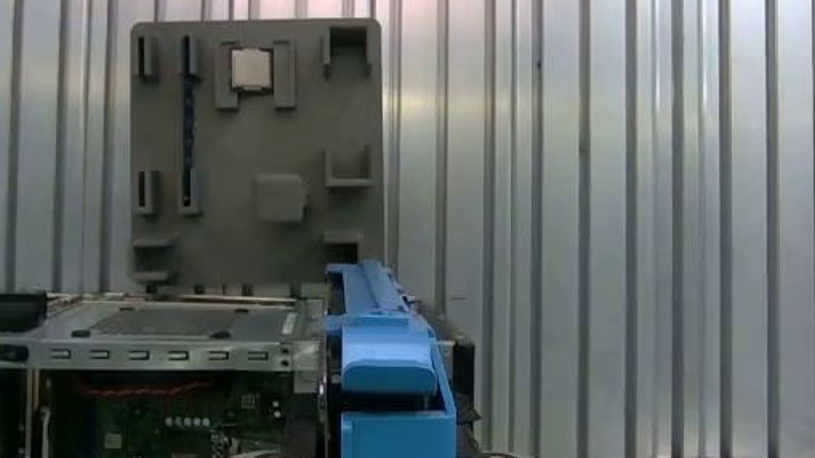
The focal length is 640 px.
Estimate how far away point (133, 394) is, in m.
0.500
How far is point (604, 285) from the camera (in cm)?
52.9
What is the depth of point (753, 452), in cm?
52.4
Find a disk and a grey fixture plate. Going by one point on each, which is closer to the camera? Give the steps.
Disk: pixel (386, 429), depth ≈ 11.6 cm
Grey fixture plate: pixel (260, 156), depth ≈ 52.3 cm
Depths: 11.6 < 52.3
Closer: disk
